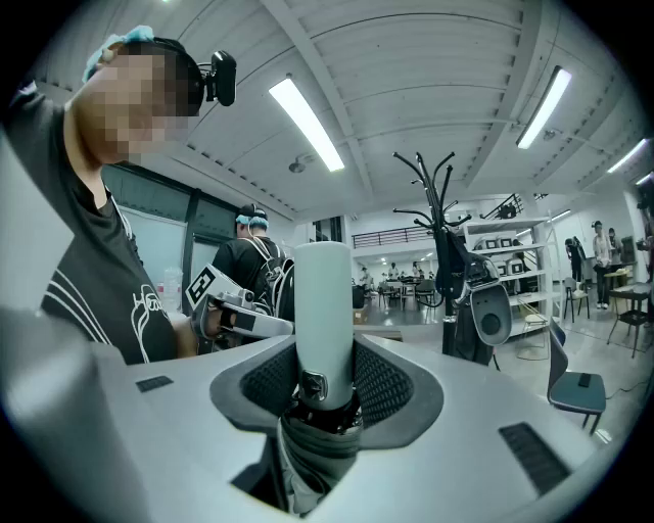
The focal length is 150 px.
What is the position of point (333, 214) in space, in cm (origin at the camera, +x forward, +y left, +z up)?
(333.3, -18.0, 102.8)

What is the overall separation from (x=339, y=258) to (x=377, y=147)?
235.5 centimetres

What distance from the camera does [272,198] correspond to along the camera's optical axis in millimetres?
2880

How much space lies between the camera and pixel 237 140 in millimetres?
1466

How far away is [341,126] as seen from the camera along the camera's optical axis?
1.30 metres

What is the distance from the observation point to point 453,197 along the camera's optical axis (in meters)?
2.38

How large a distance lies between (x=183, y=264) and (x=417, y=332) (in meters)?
4.02

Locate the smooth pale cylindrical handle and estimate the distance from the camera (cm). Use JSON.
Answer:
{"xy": [322, 307], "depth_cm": 8.2}

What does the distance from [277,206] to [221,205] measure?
1126mm

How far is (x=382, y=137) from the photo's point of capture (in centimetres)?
157.2

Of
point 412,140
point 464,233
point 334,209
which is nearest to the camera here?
point 412,140

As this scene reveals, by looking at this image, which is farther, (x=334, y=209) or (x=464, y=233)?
(x=334, y=209)

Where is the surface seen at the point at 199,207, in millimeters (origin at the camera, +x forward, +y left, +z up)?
(1921, 1939, 809)

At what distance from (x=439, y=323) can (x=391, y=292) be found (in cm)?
159.2

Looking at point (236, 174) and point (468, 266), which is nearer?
point (468, 266)

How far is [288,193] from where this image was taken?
2.83m

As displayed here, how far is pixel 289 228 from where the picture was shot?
11.501 ft

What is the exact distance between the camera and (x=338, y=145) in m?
1.74
